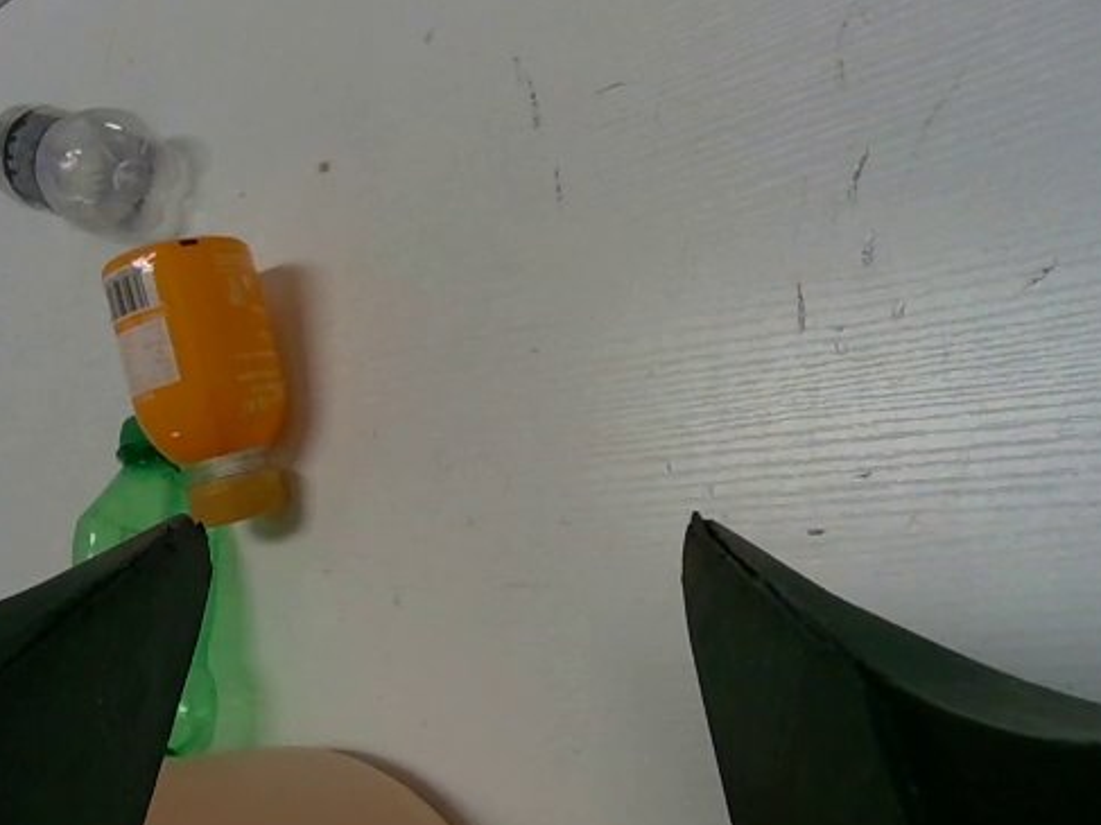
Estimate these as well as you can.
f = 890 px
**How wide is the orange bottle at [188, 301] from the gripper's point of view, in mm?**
62 mm.

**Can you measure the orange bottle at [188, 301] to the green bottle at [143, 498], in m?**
0.104 m.

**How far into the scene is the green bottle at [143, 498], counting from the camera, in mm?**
406 mm.

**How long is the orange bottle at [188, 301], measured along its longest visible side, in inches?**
4.6 in.

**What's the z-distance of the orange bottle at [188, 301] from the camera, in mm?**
356 mm.

